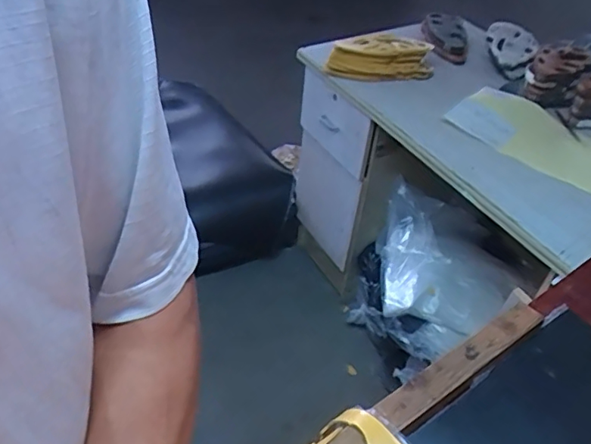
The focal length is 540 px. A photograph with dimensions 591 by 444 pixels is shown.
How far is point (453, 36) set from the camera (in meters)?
1.550

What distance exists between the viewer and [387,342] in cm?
158.3

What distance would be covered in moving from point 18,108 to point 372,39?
1.242m

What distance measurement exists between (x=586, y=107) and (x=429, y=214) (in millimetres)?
460

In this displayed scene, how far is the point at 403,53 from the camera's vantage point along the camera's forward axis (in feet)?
4.420

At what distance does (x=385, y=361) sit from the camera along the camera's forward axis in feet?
5.108

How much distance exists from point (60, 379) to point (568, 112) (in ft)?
4.065

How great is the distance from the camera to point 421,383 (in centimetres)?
54.0

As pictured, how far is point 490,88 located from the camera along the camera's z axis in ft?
4.484

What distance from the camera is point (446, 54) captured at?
4.739 ft

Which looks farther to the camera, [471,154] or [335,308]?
[335,308]

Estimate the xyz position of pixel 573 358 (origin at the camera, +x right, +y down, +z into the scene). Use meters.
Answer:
(0.301, 0.148, 0.581)

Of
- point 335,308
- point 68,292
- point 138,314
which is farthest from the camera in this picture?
point 335,308

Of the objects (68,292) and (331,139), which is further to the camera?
(331,139)

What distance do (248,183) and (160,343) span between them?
1682mm

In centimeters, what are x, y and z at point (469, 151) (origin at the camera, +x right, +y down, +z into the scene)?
(38.2, -15.4, 117.8)

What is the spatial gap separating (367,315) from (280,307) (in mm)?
319

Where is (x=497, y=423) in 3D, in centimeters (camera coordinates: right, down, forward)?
(20.2, 20.1, 53.7)

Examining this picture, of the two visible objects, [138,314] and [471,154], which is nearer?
[138,314]

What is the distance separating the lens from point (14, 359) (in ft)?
0.818

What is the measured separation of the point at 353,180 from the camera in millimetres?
1425

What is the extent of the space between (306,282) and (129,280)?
60.37 inches

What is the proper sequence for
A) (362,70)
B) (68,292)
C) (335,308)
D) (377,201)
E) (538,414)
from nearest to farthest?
(68,292)
(538,414)
(362,70)
(377,201)
(335,308)
